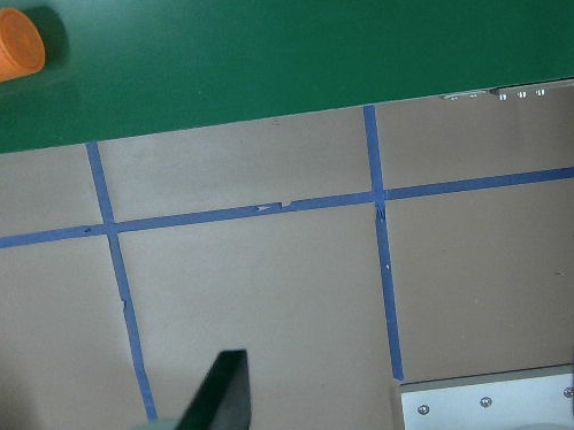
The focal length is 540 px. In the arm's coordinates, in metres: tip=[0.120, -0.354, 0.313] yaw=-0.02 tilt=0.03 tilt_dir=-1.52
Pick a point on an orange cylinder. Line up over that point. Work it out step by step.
Orange cylinder: at (22, 53)
Spot straight below the gripper: (381, 181)
Gap right in the image ≈ -0.243 m
Gap up in the image ≈ 0.111 m
Image right, in the arm's axes = (cos(yaw), sin(yaw)) = (cos(-0.02), sin(-0.02)) = (1.000, -0.020)
Image up, in the arm's axes = (-sin(yaw), cos(yaw)) = (0.020, 1.000)
Move = gap right × image right + gap up × image up = -0.243 × (1.000, -0.020) + 0.111 × (0.020, 1.000) = (-0.241, 0.116) m
Goal = tip + move = (0.120, -0.354) + (-0.241, 0.116) = (-0.121, -0.238) m
Distance to move = √((-0.241)² + 0.116²) = 0.267 m
Already lined up (within 0.02 m)? 0.267 ≥ 0.02, so no
